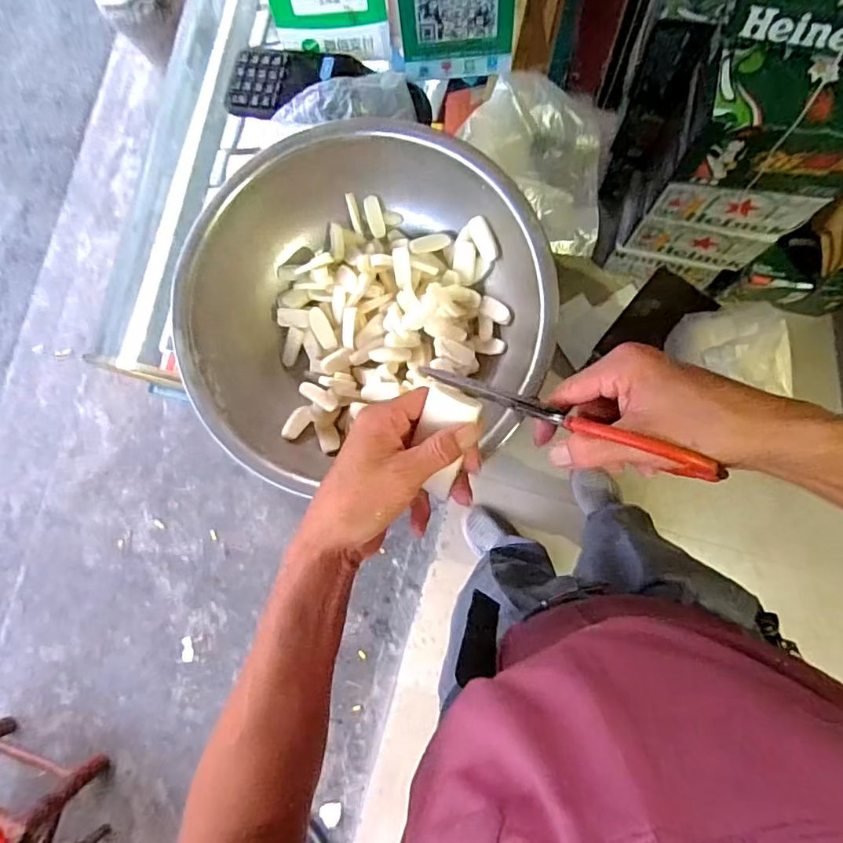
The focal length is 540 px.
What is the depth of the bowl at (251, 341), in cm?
51.3
